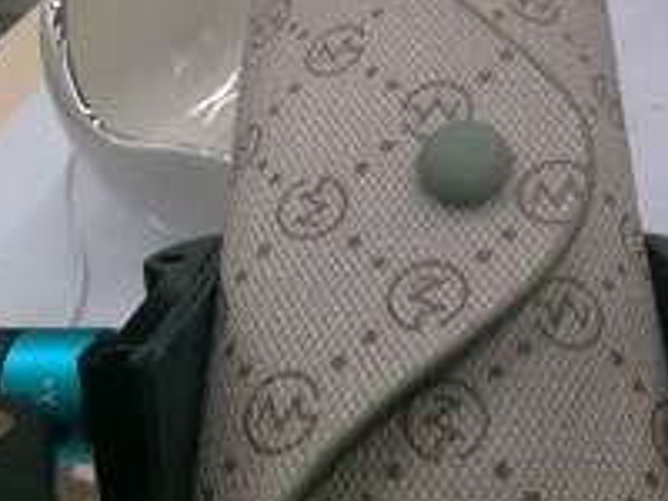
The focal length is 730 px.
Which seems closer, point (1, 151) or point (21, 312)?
point (21, 312)

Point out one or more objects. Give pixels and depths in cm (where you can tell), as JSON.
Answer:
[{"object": "round grey-green snap", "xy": [465, 165], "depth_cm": 7.7}, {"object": "bowl", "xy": [138, 65], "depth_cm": 26.0}, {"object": "key pouch", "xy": [432, 265]}]

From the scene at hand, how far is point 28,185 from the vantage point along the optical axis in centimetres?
32.7

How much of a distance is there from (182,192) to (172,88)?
7.0 centimetres

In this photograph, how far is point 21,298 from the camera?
292mm

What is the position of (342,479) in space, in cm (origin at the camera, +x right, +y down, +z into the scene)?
(0.1, 2.3, 7.3)

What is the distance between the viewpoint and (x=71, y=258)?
0.951 feet

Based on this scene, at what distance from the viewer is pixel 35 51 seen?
0.404m

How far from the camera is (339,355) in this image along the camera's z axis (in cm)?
7.4

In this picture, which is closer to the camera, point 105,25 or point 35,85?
point 105,25

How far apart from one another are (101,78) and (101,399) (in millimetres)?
186

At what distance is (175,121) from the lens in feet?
0.863

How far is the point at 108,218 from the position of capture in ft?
0.970

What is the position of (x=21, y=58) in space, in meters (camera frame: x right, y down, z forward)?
(-0.168, -0.104, 0.405)

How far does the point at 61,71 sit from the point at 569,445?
193mm

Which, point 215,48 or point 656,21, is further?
point 656,21

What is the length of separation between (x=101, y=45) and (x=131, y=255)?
8.0cm

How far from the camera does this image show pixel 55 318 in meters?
0.276
